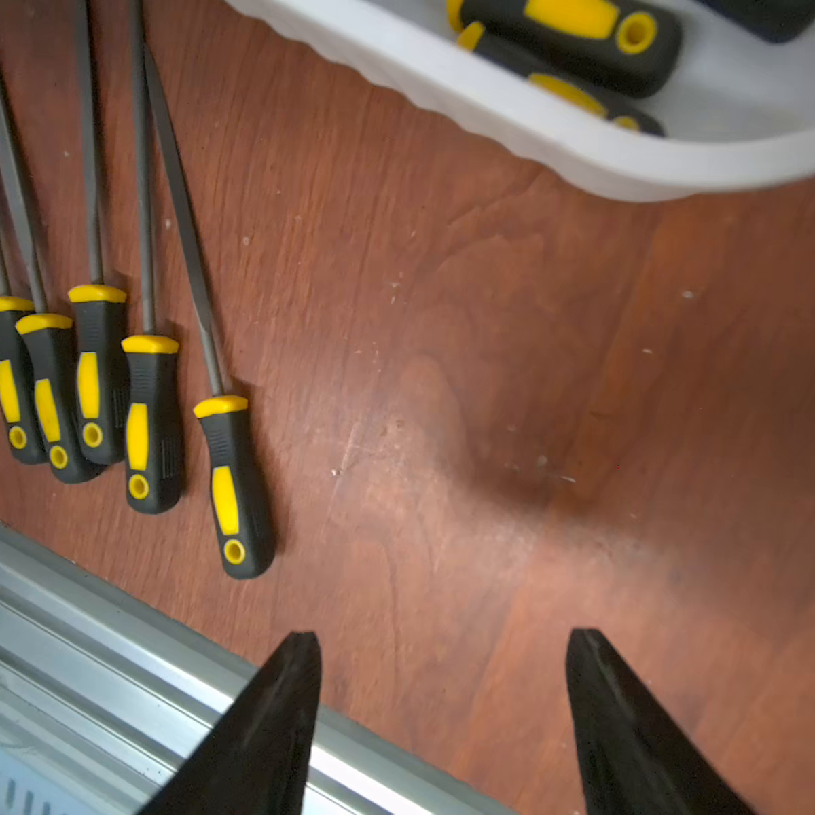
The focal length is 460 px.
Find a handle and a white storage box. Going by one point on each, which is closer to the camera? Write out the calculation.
Handle: at (239, 494), depth ≈ 16.0 cm
White storage box: at (787, 94), depth ≈ 11.7 cm
Compare the depths: 11.7 < 16.0
Answer: white storage box
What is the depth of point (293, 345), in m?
0.160
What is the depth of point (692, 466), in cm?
13.9
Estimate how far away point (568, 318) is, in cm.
14.0
